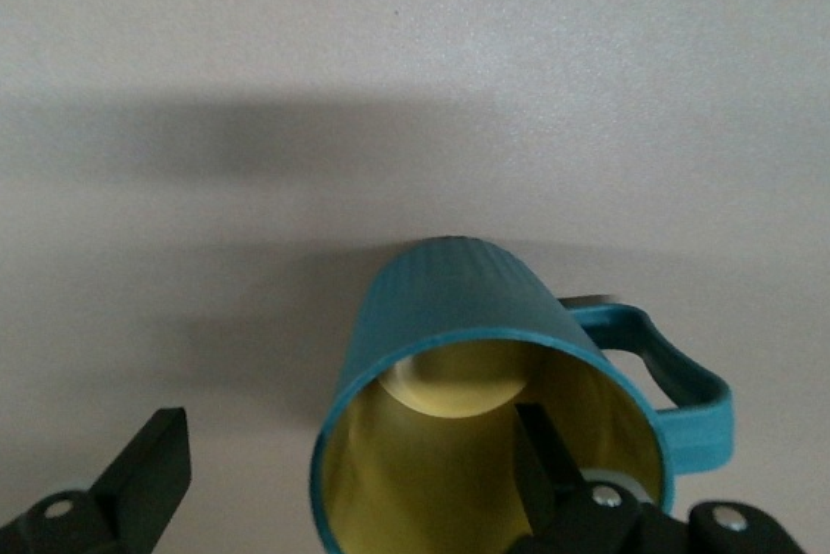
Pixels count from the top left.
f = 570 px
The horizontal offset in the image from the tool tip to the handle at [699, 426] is 4in right.
